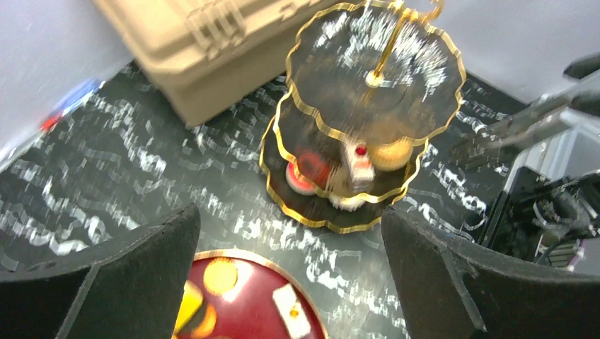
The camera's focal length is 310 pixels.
Q: Is it the spot at (592,181) or the spot at (381,16) that's closer to the camera?
A: spot at (381,16)
Q: What depth does the camera see the spot at (461,126) at, in cm? Leave out the unit.
A: 59.2
Q: In the actual world, the spot at (592,181) is how far from the spot at (381,16), in cm? Leave out the unit.
A: 36.4
Q: Which object has the greater depth, the spot at (175,274) or the spot at (468,231)?
A: spot at (468,231)
